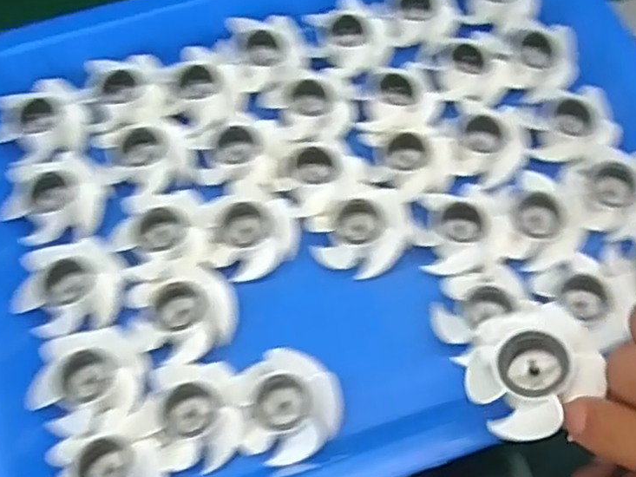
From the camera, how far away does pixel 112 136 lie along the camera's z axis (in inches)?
13.50

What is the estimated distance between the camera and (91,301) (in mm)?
308

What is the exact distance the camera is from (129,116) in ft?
1.136

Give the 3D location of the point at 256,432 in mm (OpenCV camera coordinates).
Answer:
(-25, 78, 281)

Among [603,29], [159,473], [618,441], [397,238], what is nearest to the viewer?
[618,441]

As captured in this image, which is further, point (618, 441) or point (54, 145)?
point (54, 145)

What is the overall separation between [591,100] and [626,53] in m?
0.030

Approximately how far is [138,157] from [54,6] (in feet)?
3.242

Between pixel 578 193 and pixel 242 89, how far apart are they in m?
0.174

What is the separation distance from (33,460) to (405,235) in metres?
0.179

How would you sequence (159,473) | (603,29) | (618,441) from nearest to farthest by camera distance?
1. (618,441)
2. (159,473)
3. (603,29)

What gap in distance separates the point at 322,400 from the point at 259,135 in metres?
0.131

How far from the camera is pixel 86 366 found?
0.987 feet

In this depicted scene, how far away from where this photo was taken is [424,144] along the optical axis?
32.8 cm

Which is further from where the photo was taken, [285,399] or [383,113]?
[383,113]

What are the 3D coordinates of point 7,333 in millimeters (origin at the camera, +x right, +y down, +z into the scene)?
(-132, 40, 303)

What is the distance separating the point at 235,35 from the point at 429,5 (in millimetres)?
104

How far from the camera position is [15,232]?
330mm

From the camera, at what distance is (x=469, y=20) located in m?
0.369

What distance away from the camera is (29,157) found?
34.7 centimetres

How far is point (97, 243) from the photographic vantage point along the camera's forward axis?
31.9 cm

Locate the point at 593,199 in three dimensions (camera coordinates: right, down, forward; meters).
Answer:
(0.127, -0.018, 0.311)

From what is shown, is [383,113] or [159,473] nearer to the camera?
[159,473]
